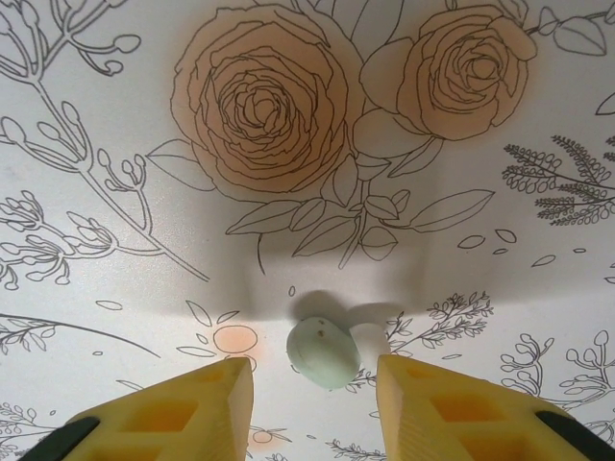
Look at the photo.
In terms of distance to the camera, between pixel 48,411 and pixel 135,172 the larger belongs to pixel 48,411.
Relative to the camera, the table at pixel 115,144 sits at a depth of 8 cm.
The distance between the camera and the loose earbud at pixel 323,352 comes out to 10 cm.
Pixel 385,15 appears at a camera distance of 7 cm.
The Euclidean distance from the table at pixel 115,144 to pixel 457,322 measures 10 cm.
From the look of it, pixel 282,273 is 10 cm from the camera.
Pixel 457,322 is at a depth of 11 cm.
